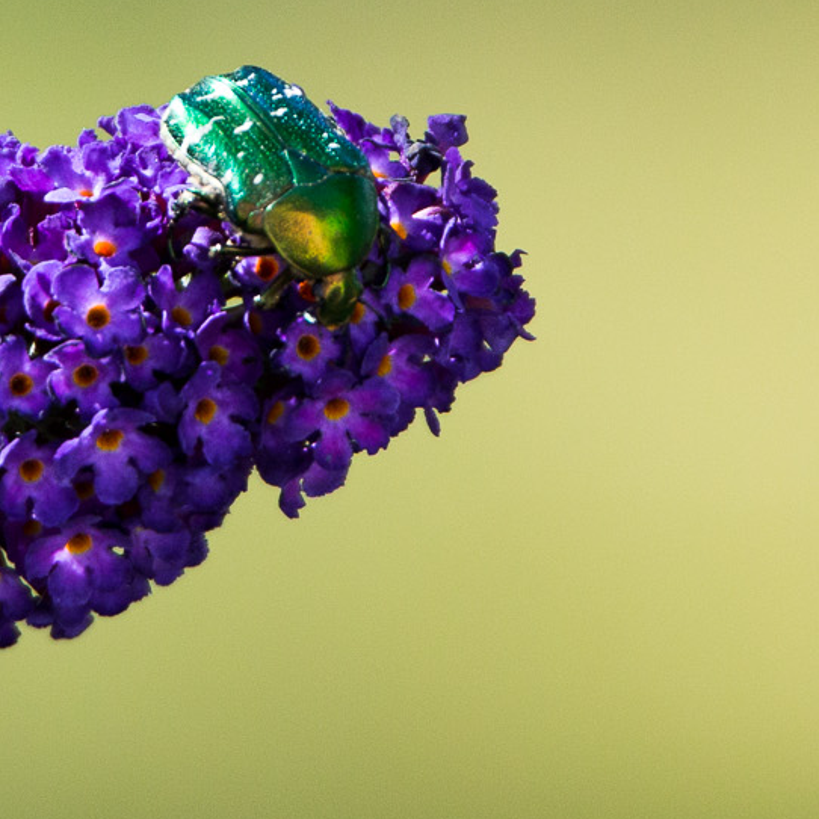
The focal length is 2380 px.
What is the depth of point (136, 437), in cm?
15.6
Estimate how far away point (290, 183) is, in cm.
15.7
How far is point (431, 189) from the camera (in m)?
0.169
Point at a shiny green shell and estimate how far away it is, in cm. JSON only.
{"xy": [277, 168], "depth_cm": 15.8}
